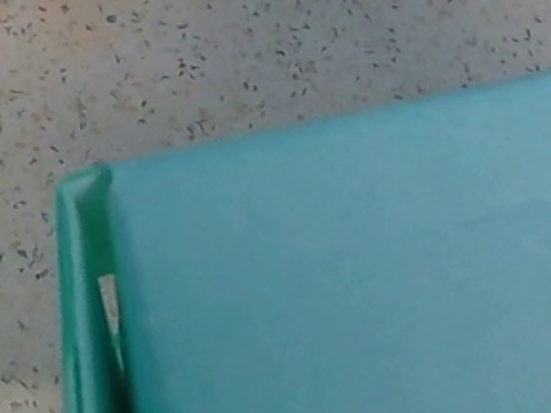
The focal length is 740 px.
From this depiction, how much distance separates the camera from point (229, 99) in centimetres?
24.7

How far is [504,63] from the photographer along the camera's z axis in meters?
0.298

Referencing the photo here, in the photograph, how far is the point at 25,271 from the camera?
0.203 m

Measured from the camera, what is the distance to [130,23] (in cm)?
24.1

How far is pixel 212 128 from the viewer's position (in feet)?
0.791

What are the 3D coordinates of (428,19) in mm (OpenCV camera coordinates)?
(56, -70, 291)

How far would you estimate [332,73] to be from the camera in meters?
0.266

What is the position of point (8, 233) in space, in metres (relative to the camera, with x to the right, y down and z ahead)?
(-0.076, 0.008, 0.204)

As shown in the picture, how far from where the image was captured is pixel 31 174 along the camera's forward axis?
21.2 cm

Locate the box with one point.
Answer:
(441, 377)

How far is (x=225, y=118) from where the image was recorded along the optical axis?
0.244 metres
